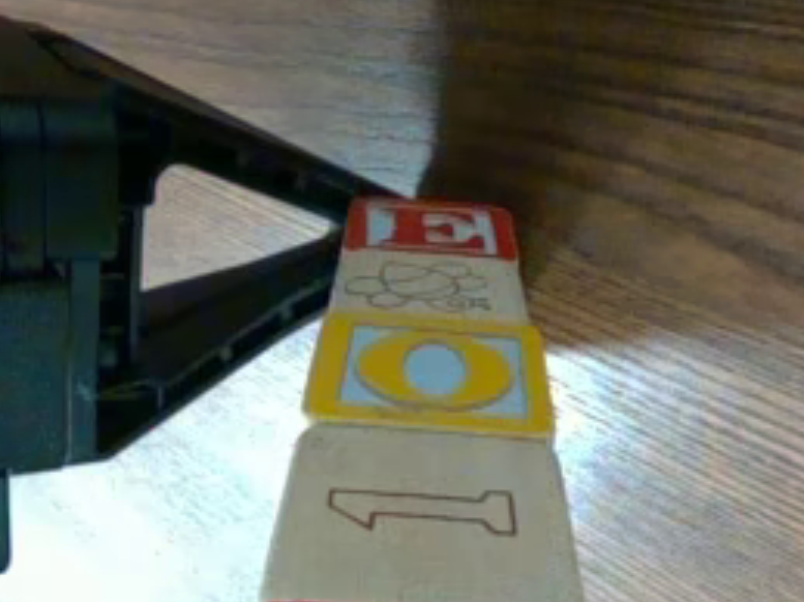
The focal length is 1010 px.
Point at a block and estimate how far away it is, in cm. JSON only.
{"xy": [442, 373], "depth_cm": 13.1}
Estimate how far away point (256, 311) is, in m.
0.190
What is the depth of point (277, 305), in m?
0.191
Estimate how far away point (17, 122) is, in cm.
12.0
